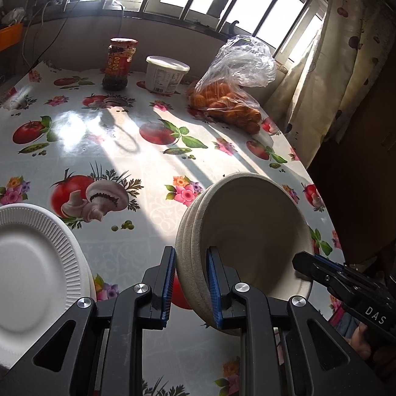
Euclidean the surface at [286, 88]–the jar at [120, 64] (centimetres) = 66.5
front-most of the surface at [294, 247], the jar at [120, 64] = surface at [294, 247]
the bowls at [248, 232] distance from the bench at [129, 143] (centimetres) = 22.6
closest between the surface at [113, 236] and the bench at [129, 143] = surface at [113, 236]
the bowls at [248, 232] distance from viewpoint (centimetres) = 17.7
the tub at [167, 75] / the surface at [199, 290] distance (centimetres) = 47.0
depth to the tub at [167, 75] (centimetres) = 38.9
the surface at [49, 194] depth (from camera) (centimetres) = 17.8
